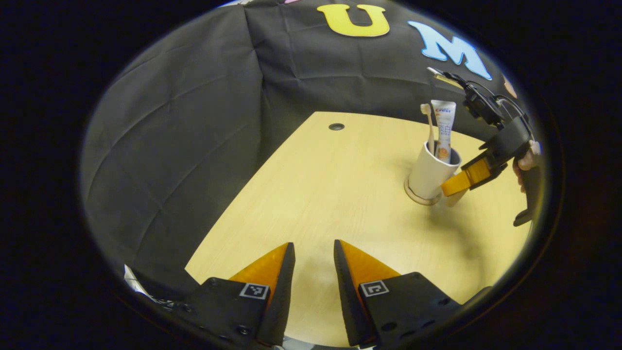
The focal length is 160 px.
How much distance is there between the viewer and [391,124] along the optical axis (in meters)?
0.538

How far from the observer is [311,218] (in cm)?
30.8

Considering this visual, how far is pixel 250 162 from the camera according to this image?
0.900 m

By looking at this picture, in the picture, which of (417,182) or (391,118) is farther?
(391,118)

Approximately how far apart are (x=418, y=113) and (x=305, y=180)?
0.610 meters

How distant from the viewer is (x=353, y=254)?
0.111 m

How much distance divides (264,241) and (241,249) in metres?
0.056

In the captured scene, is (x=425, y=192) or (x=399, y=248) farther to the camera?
(x=425, y=192)

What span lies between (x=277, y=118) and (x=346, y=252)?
966 mm

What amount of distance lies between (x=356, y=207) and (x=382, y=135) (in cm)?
33.5

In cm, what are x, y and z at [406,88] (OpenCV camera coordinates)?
(41.0, -42.7, 45.8)

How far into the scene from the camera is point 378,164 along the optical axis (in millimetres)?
387

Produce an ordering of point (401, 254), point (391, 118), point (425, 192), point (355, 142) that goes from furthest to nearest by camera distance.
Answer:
point (391, 118) → point (355, 142) → point (425, 192) → point (401, 254)

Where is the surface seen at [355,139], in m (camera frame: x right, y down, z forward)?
(0.150, -0.145, 0.493)

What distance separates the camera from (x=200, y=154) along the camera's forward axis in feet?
1.921

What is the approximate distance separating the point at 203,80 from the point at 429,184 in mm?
911

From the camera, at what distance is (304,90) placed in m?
0.688

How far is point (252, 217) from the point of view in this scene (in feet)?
1.090

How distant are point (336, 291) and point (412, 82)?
800 mm

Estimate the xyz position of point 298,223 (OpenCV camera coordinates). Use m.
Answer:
(-0.027, 0.109, 0.304)

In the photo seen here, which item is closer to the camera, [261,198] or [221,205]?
[261,198]

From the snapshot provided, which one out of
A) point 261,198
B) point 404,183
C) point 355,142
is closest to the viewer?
point 404,183

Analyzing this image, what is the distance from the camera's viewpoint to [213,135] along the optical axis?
0.621 m
